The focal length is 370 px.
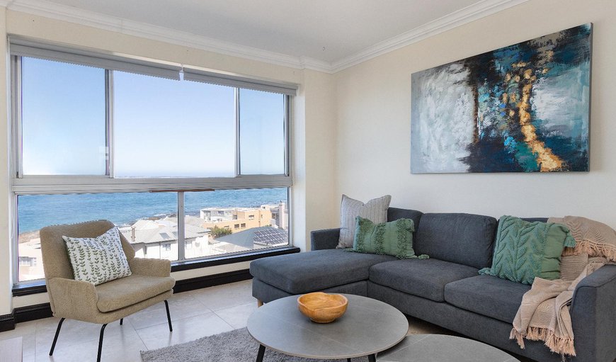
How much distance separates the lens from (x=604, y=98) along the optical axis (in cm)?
255

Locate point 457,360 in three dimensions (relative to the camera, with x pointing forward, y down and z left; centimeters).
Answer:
(160, 78, -66)

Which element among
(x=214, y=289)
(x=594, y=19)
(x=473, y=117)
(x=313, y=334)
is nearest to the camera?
(x=313, y=334)

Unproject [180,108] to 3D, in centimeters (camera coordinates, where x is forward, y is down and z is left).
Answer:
(402, -80, 141)

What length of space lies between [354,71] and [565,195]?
8.90ft

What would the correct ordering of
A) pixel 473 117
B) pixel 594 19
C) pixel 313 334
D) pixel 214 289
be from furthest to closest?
1. pixel 214 289
2. pixel 473 117
3. pixel 594 19
4. pixel 313 334

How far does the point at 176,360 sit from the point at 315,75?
141 inches

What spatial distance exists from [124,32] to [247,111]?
152 centimetres

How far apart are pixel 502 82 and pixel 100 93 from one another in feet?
12.0

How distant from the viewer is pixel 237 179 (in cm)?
434

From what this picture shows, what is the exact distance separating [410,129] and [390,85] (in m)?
0.59

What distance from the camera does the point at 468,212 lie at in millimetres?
3371

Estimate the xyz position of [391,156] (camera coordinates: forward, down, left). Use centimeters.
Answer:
(409, -27, -94)

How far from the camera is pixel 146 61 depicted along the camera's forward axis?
368 cm

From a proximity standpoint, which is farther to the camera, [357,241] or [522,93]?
[357,241]

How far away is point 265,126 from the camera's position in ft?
15.2

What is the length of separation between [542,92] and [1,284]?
14.8 ft

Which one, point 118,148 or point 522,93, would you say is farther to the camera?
point 118,148

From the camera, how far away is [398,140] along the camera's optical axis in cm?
402

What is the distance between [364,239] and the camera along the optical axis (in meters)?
3.49

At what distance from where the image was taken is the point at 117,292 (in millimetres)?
2492

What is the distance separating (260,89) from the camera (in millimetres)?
4449
